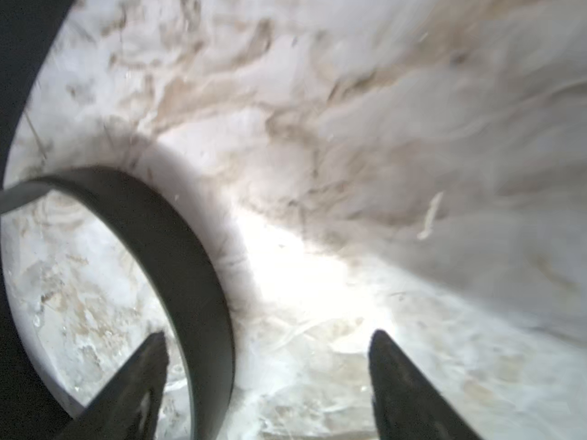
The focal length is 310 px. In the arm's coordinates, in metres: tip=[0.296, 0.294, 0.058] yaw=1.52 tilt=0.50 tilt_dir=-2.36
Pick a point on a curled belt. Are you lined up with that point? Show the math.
Curled belt: at (187, 264)
Where the gripper would land: (305, 287)
Offset right in the picture ≈ -0.050 m
Offset up in the picture ≈ 0.006 m
Picture right, in the arm's axes = (cos(yaw), sin(yaw)) = (cos(1.52), sin(1.52)) = (0.051, 0.999)
Picture up, in the arm's axes = (-sin(yaw), cos(yaw)) = (-0.999, 0.051)
Move = offset right × picture right + offset up × picture up = -0.050 × (0.051, 0.999) + 0.006 × (-0.999, 0.051) = (-0.009, -0.050) m
Goal = tip + move = (0.296, 0.294) + (-0.009, -0.050) = (0.287, 0.244) m
Length of the move = √((-0.009)² + (-0.050)²) = 0.051 m
Lined up (within 0.02 m)? 0.051 ≥ 0.02, so no
